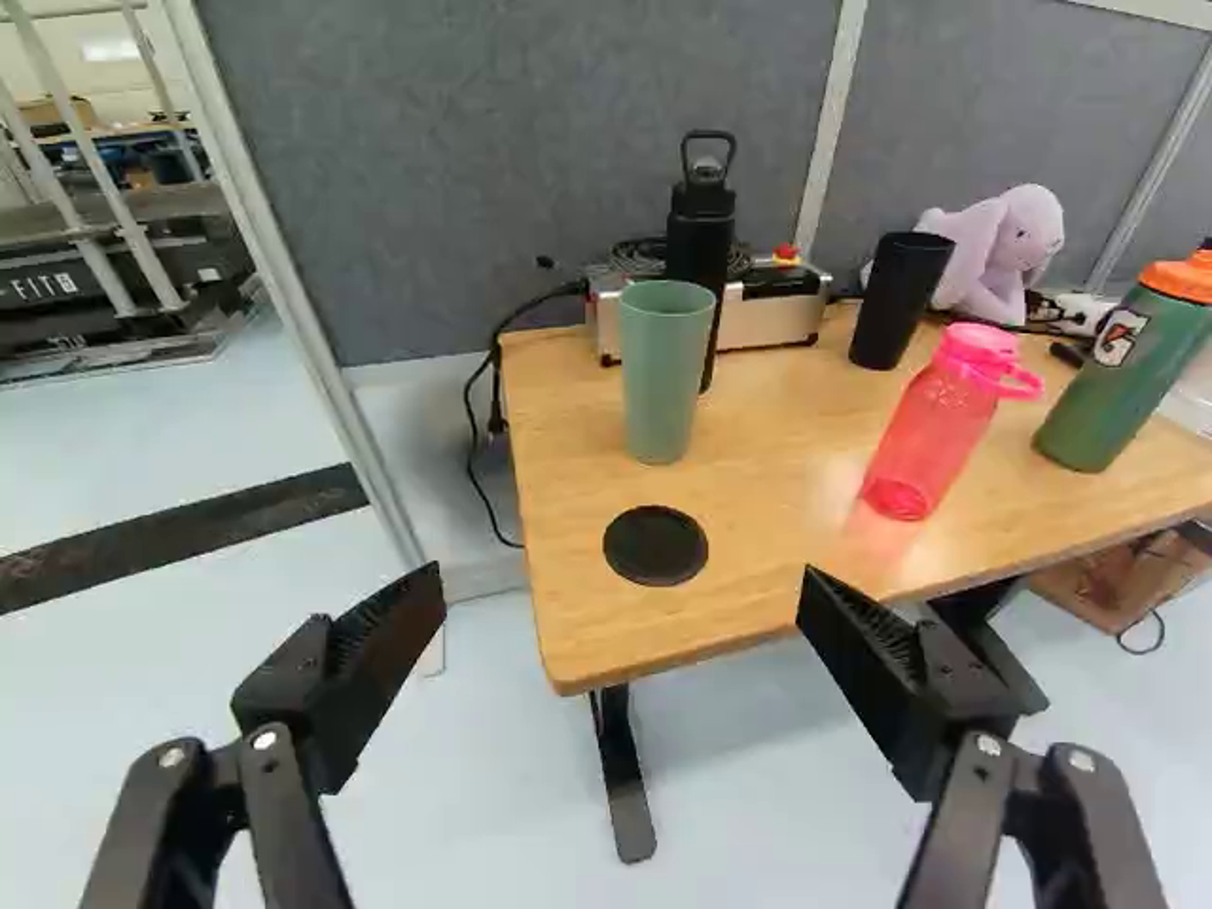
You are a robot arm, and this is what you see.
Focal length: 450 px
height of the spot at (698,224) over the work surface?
It's 20 cm up.
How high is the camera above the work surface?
The camera is at 31 cm.
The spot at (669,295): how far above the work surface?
It's 15 cm up.
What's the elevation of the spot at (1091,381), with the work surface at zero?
It's 9 cm up.
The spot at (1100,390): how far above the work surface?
Its height is 9 cm.
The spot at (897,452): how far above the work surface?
Its height is 7 cm.
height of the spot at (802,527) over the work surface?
It's 0 cm up.
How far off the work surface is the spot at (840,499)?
Its height is 0 cm.
